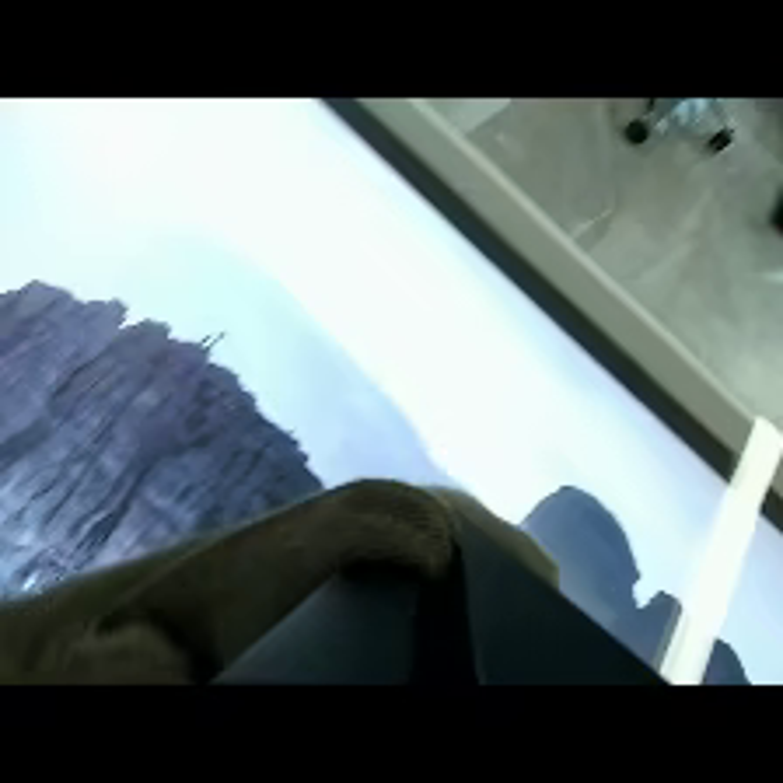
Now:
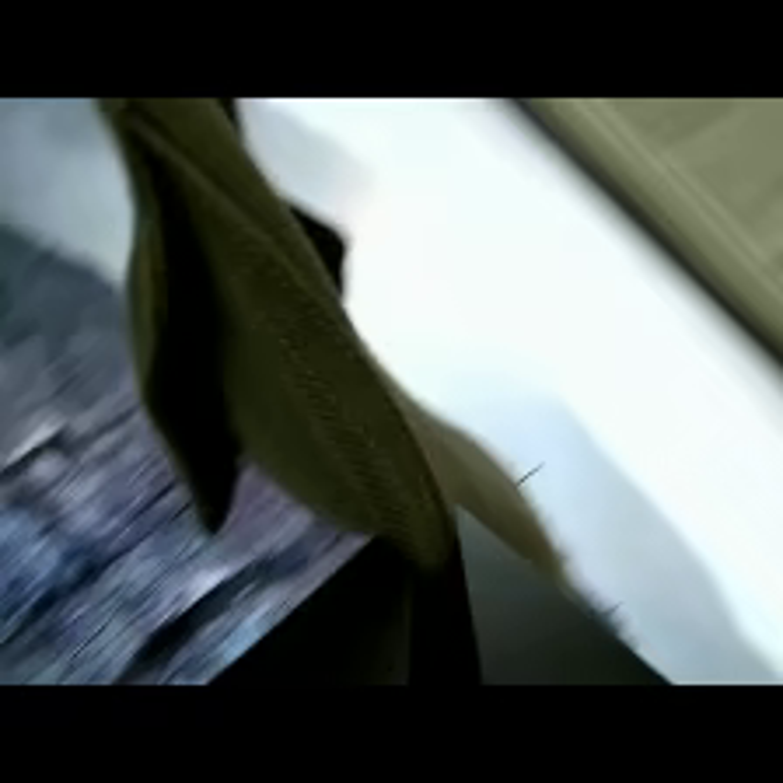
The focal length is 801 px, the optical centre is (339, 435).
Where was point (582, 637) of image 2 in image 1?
on the gripper
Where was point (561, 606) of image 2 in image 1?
on the gripper
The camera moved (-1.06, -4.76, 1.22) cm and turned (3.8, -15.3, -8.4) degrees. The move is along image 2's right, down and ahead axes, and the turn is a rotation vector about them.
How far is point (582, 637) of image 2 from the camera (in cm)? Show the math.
Same point in image 1: it moves with the camera, so can't triangulate
Depth by eye ≈ 11.1 cm
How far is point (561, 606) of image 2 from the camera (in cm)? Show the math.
Same point in image 1: it moves with the camera, so can't triangulate
Depth by eye ≈ 12.2 cm
